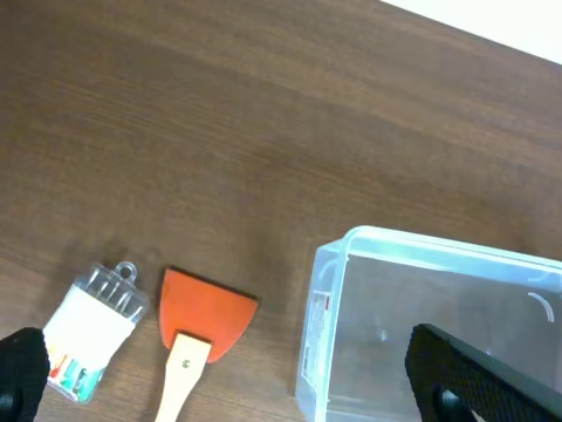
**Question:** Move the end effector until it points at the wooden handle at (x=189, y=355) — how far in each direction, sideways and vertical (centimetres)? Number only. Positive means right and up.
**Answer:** [-3.9, -20.4]

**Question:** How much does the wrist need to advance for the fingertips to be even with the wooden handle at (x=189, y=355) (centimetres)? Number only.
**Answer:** 18.8

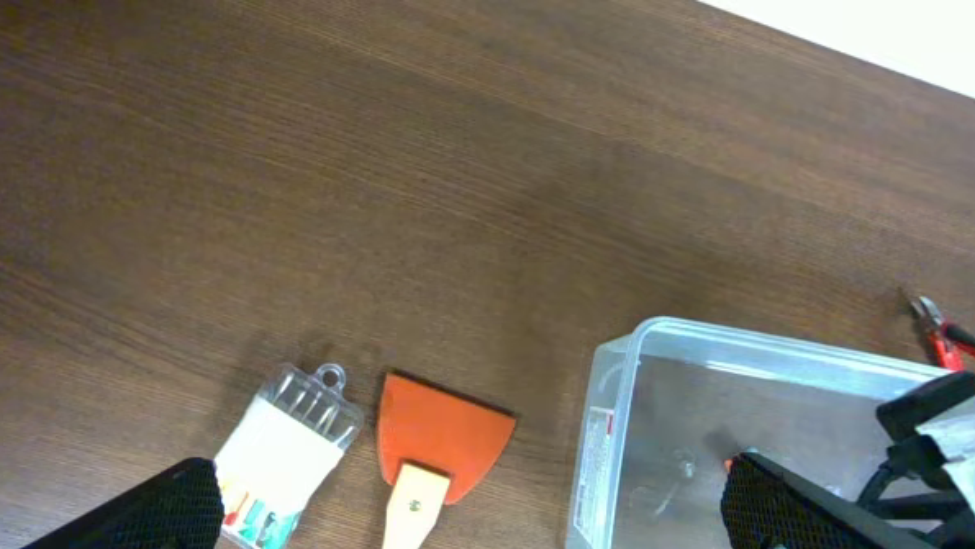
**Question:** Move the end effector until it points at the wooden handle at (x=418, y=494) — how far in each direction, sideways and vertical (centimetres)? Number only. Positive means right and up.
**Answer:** [-3.9, -20.3]

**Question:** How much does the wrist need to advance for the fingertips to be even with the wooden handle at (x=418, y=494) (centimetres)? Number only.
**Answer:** 18.9

